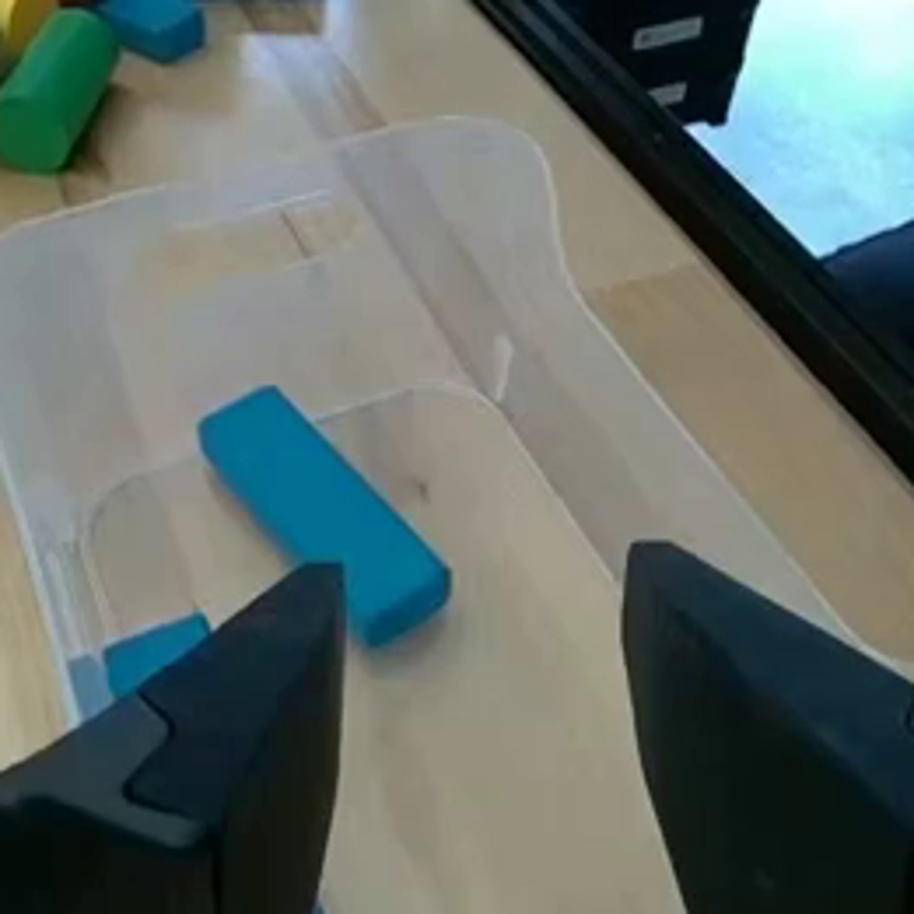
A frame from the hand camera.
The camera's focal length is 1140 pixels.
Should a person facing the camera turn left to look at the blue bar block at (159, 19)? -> no
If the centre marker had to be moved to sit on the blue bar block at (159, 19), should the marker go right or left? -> left
